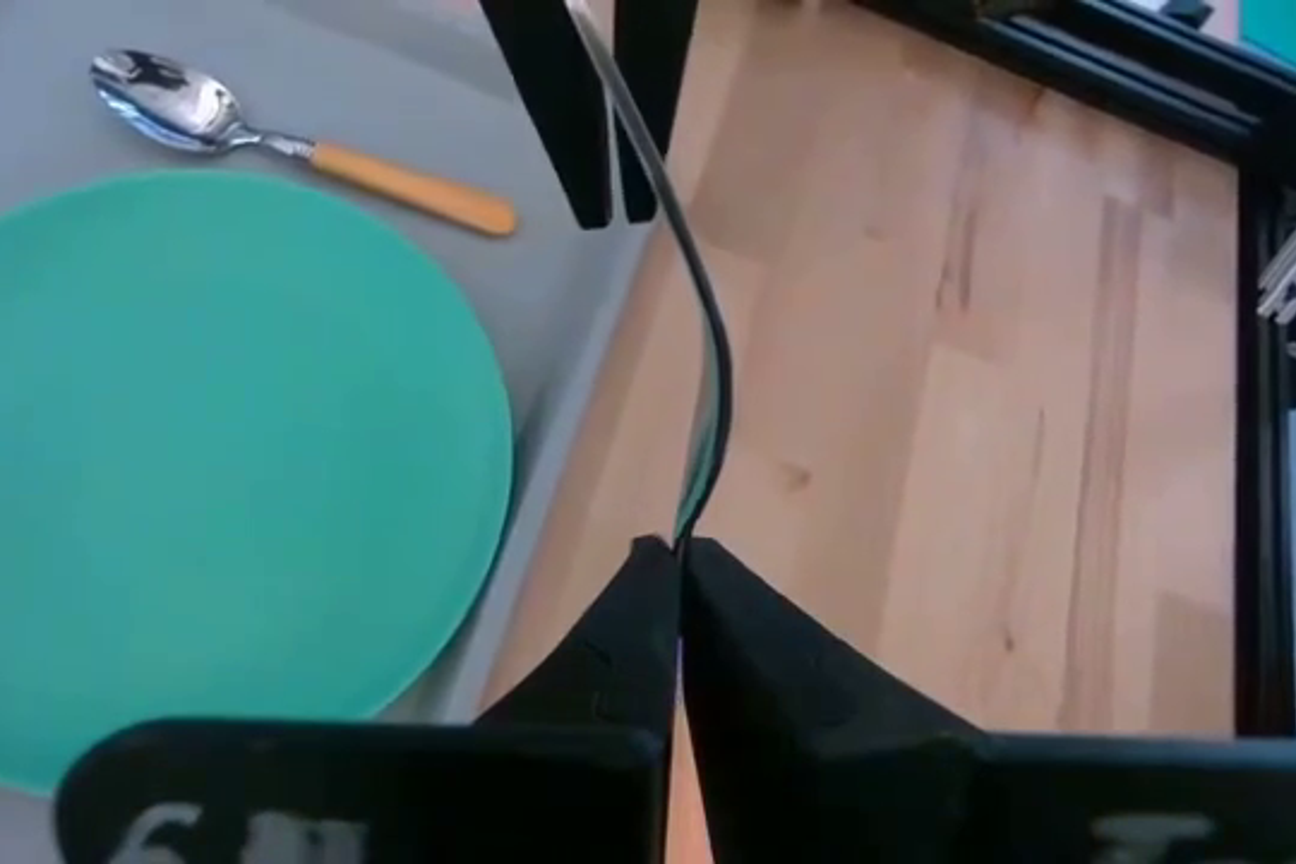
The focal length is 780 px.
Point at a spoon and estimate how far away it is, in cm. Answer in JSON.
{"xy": [279, 140], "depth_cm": 36.3}
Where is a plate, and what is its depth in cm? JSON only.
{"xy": [138, 457], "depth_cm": 30.7}
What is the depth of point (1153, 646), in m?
0.371
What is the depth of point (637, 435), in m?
0.357
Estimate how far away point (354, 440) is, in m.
0.324
